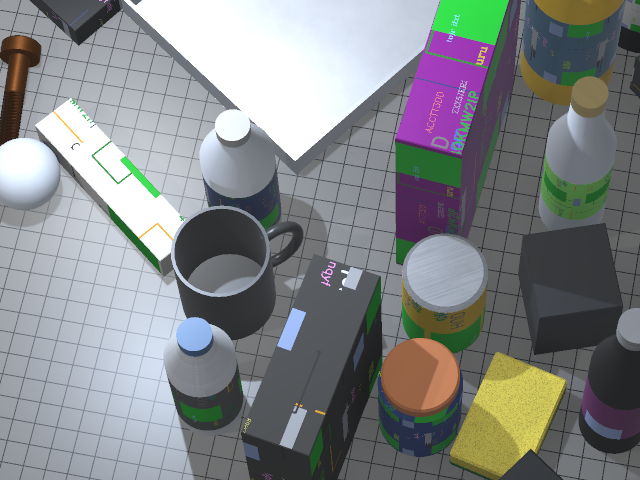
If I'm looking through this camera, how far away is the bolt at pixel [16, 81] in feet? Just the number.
7.0

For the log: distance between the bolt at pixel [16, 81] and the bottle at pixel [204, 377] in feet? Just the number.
1.3

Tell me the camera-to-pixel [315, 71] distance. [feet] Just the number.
7.1

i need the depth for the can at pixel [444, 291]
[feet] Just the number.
6.4

